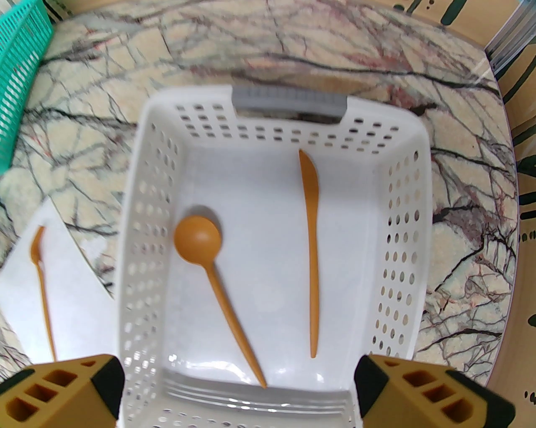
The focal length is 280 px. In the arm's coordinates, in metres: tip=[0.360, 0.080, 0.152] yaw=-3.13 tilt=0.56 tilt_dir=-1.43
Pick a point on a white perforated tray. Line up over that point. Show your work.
White perforated tray: at (198, 156)
Where the gripper would land: (259, 285)
Offset right in the picture ≈ -0.057 m
Offset up in the picture ≈ 0.119 m
Picture right, in the arm's axes = (cos(yaw), sin(yaw)) = (cos(-3.13), sin(-3.13)) = (-1.000, -0.012)
Picture up, in the arm's axes = (-sin(yaw), cos(yaw)) = (0.012, -1.000)
Move = offset right × picture right + offset up × picture up = -0.057 × (-1.000, -0.012) + 0.119 × (0.012, -1.000) = (0.058, -0.118) m
Target = tip + move = (0.360, 0.080) + (0.058, -0.118) = (0.418, -0.038) m
Length of the move = √(0.058² + (-0.118)²) = 0.131 m
Lined up already (within 0.02 m)? 0.131 ≥ 0.02, so no
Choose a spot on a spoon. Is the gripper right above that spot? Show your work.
Spoon: at (198, 238)
Where the gripper would land: (259, 285)
Offset right in the picture ≈ -0.053 m
Offset up in the picture ≈ 0.042 m
Picture right, in the arm's axes = (cos(yaw), sin(yaw)) = (cos(-3.13), sin(-3.13)) = (-1.000, -0.012)
Picture up, in the arm's axes = (-sin(yaw), cos(yaw)) = (0.012, -1.000)
Move = offset right × picture right + offset up × picture up = -0.053 × (-1.000, -0.012) + 0.042 × (0.012, -1.000) = (0.054, -0.041) m
Target = tip + move = (0.360, 0.080) + (0.054, -0.041) = (0.414, 0.039) m
Length of the move = √(0.054² + (-0.041)²) = 0.068 m
Lined up (within 0.02 m)? 0.068 ≥ 0.02, so no
